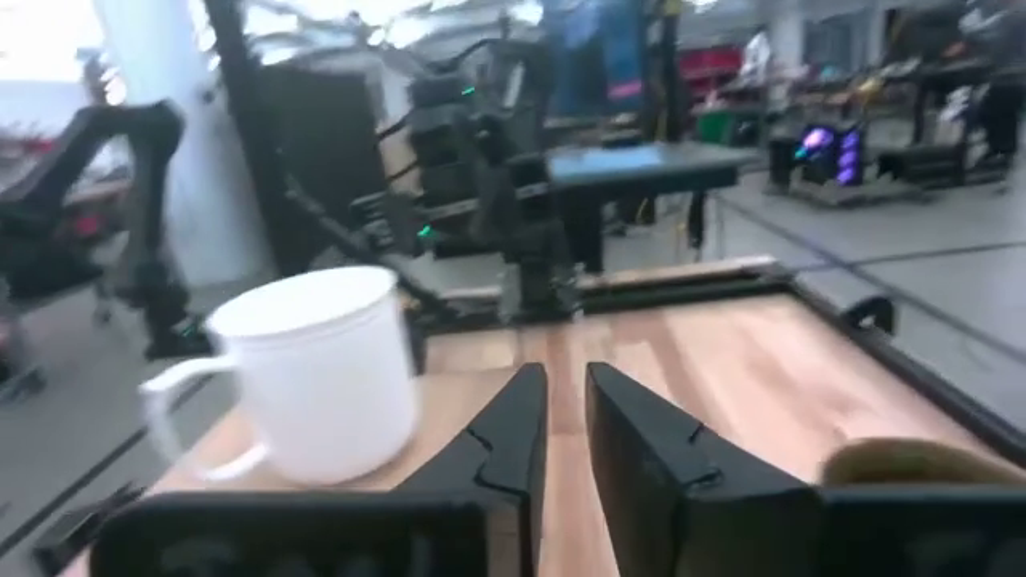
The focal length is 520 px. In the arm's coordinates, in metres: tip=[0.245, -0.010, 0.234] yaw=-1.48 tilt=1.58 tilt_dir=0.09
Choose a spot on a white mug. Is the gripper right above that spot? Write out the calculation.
White mug: pixel (308, 334)
Going straight down, the gripper lands: below the image
Gap right in the image ≈ -0.103 m
Gap up in the image ≈ 0.109 m
Image right, in the arm's axes = (cos(yaw), sin(yaw)) = (cos(-1.48), sin(-1.48)) = (0.091, -0.996)
Image up, in the arm's axes = (-sin(yaw), cos(yaw)) = (0.996, 0.091)
Move = gap right × image right + gap up × image up = -0.103 × (0.091, -0.996) + 0.109 × (0.996, 0.091) = (0.099, 0.113) m
Target = tip + move = (0.245, -0.010) + (0.099, 0.113) = (0.344, 0.103) m
Length of the move = √(0.099² + 0.113²) = 0.150 m
Lined up (within 0.02 m)? 0.150 ≥ 0.02, so no
